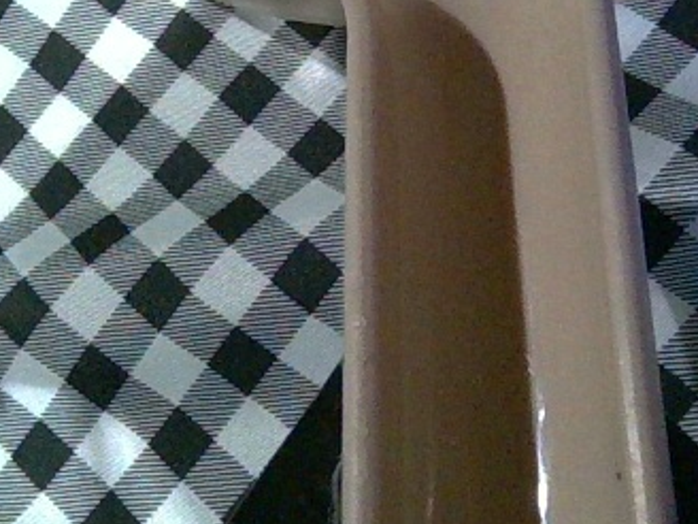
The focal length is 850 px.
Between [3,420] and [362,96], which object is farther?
[3,420]

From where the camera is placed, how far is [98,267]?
170 mm

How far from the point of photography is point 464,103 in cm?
9.5

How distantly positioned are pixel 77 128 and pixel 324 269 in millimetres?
64

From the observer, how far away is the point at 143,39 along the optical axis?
176 millimetres

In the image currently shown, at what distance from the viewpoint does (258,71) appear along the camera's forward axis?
0.17 metres

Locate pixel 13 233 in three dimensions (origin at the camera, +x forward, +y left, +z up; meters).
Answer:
(0.178, 0.068, 0.006)

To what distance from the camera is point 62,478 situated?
0.544 ft

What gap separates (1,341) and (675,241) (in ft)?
0.42

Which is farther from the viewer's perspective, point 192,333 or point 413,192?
point 192,333

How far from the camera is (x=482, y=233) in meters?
0.09

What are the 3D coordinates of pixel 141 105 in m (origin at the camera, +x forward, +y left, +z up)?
(0.175, 0.042, 0.032)

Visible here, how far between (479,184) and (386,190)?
13 mm

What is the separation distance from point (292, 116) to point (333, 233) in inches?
1.02

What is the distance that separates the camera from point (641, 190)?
14.2 centimetres

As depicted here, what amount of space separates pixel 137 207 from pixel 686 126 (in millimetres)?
105

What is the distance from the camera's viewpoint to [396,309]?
84 mm

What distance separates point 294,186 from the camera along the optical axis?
0.16 m

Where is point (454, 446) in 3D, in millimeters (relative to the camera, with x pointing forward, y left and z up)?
(84, -10, -18)

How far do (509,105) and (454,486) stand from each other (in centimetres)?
4.1
